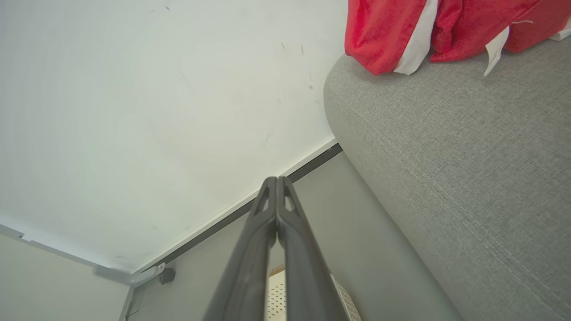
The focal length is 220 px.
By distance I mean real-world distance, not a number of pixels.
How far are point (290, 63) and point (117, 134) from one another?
1.681 feet

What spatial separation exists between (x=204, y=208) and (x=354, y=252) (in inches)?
21.98

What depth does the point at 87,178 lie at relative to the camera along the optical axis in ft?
2.149

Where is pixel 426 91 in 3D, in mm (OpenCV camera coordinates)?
(151, -92, 224)

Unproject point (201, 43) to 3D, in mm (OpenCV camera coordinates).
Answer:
(-190, -308, 483)

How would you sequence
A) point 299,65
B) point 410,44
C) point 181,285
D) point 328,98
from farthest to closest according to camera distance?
point 181,285, point 299,65, point 328,98, point 410,44

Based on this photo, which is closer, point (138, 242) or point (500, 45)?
point (500, 45)

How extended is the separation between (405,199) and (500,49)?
0.155 metres

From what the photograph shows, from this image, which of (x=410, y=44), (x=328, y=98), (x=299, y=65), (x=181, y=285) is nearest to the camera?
(x=410, y=44)

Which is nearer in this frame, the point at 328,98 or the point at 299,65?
the point at 328,98

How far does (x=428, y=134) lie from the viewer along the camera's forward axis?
8.14 inches

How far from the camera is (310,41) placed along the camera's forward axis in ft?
1.677

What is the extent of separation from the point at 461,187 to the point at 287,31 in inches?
19.46

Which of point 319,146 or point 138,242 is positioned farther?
point 138,242

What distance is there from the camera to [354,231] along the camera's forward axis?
1.830 ft

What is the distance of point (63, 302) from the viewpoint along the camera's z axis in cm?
71.1

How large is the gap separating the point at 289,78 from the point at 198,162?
14.79 inches

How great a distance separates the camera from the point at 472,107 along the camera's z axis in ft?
0.597

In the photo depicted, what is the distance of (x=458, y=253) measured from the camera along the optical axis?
176 millimetres

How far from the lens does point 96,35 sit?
44.0 cm

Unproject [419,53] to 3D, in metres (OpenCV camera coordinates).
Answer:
(0.144, -0.133, 0.221)

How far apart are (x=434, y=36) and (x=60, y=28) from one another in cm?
68.7

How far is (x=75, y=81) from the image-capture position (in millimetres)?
487
